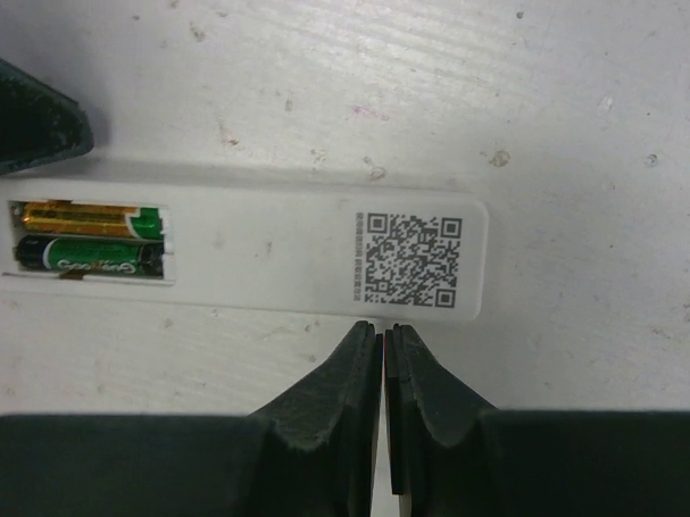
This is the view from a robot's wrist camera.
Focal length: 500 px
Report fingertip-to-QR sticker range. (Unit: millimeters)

31

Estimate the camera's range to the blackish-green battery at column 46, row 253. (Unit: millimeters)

145

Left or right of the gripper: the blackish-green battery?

left

